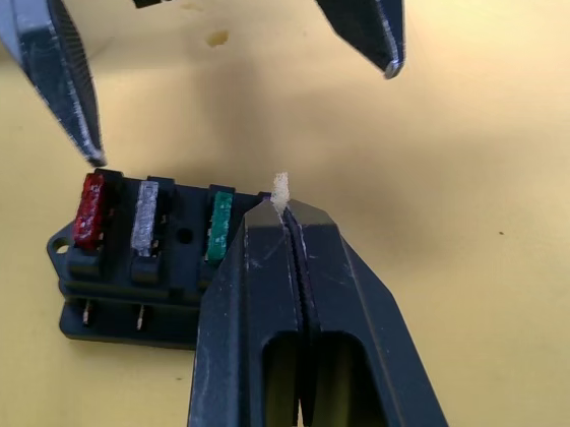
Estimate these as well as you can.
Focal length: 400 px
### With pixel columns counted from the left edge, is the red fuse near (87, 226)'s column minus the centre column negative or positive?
negative

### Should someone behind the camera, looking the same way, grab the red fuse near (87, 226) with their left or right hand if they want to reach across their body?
right

